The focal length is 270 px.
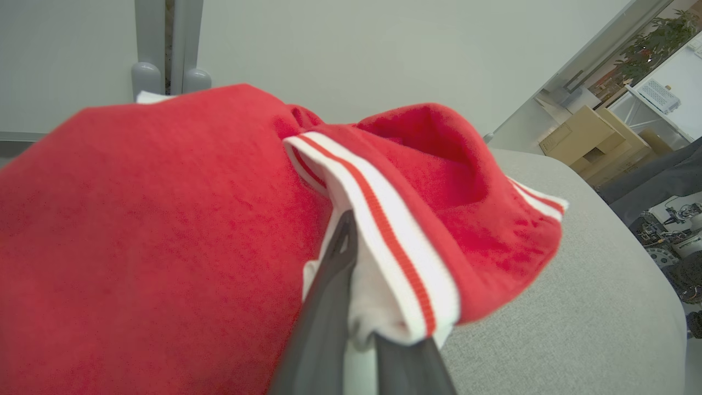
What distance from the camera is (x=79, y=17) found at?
1.083 feet

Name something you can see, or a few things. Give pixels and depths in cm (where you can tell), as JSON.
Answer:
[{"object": "seat", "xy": [575, 307], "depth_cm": 26.8}, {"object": "clothing", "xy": [165, 247]}]

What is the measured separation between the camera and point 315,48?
1.611ft

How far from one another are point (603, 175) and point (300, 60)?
7.514 ft

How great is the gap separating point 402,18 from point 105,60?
1.620ft

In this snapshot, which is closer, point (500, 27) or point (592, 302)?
point (592, 302)

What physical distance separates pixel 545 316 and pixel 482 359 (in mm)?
100

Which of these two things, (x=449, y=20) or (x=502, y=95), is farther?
(x=502, y=95)

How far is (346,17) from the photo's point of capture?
18.23 inches

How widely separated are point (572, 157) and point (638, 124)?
95.9cm

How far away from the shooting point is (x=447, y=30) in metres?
0.54

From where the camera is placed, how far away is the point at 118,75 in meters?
0.40

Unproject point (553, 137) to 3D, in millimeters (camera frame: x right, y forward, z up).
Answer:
(1487, 1979, 589)

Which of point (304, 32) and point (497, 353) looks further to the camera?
point (304, 32)

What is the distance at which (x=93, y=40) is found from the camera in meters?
0.36

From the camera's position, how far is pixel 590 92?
3.29 metres

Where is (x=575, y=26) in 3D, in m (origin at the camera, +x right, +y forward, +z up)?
(0.541, 0.628, 0.462)

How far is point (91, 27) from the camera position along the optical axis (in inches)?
13.56
